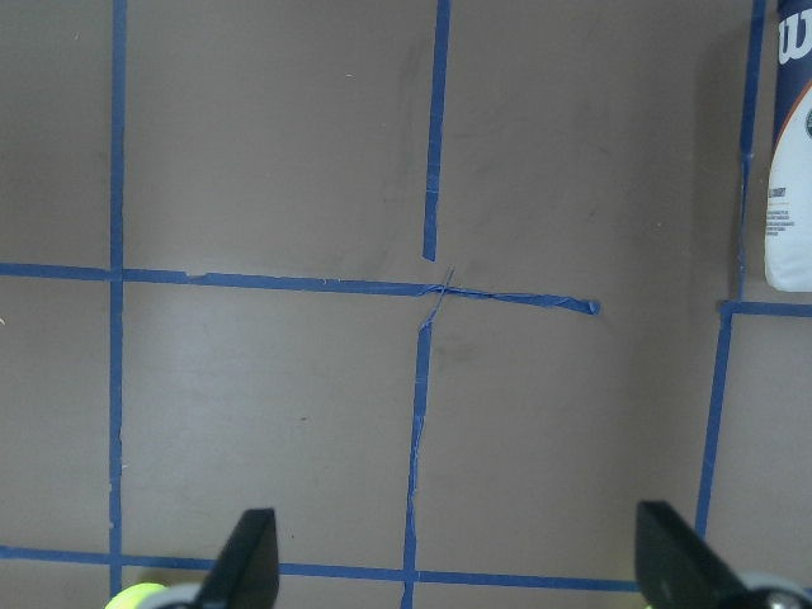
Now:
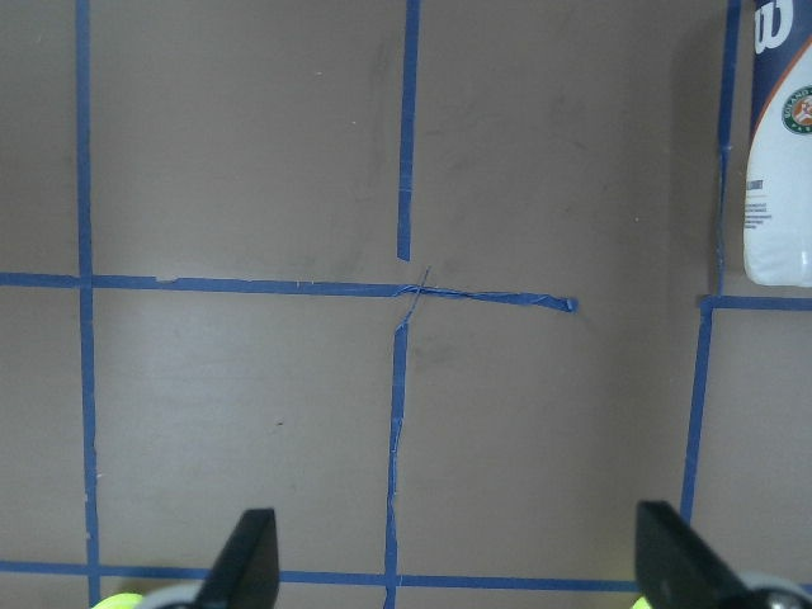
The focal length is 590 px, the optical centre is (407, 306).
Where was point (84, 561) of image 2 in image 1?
[106, 550]
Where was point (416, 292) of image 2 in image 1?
[441, 292]
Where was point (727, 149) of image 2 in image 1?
[749, 157]
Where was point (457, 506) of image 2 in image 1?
[476, 504]
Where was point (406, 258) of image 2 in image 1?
[431, 258]
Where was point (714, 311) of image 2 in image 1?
[734, 316]
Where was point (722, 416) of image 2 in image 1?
[739, 420]
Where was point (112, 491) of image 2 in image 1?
[136, 482]
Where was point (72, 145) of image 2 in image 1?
[107, 141]
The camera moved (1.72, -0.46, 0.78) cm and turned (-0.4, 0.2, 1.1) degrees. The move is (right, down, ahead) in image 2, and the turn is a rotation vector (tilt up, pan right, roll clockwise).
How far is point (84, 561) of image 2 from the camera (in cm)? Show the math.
Match in image 1: (106, 550)
Lens distortion: small
Corrected for the turn = (106, 550) rotated by (0.4, -0.2, -1.1) degrees = (109, 551)
Parallax in x = 109 - 84 = 25 px
Pixels from centre = 109 - 407 = -298 px
Depth = (focal length * move right - pixels from centre * move ahead) / parallax = (590 * 1.72 - (-298) * 0.78) / 25 = (1014.8 - (-232.44)) / 25 = 1247.24 / 25 = 49.9 cm
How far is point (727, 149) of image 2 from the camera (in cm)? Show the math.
Match in image 1: (749, 157)
Lens distortion: small
Corrected for the turn = (749, 157) rotated by (0.4, -0.2, -1.1) degrees = (744, 146)
Parallax in x = 744 - 727 = 17 px
Pixels from centre = 744 - 407 = 337 px
Depth = (focal length * move right - pixels from centre * move ahead) / parallax = (590 * 1.72 - 337 * 0.78) / 17 = (1014.8 - 262.86) / 17 = 751.94 / 17 = 44.2 cm
